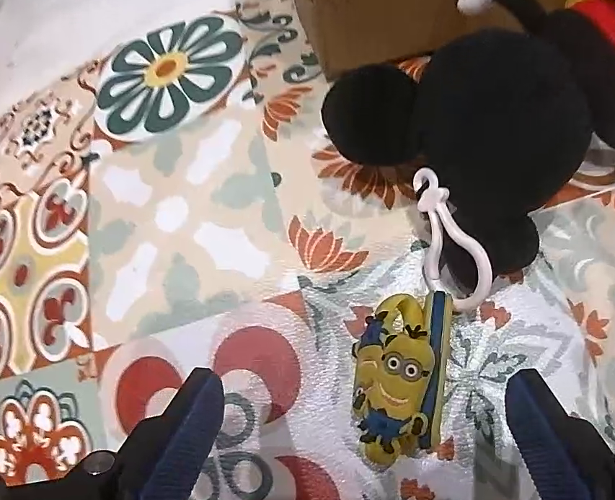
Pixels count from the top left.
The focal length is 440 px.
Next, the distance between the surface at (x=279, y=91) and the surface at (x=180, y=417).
16.0 cm
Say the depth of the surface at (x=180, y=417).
9.7 cm
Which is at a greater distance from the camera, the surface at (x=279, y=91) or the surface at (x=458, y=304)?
the surface at (x=279, y=91)
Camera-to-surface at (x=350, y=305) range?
15.7 cm
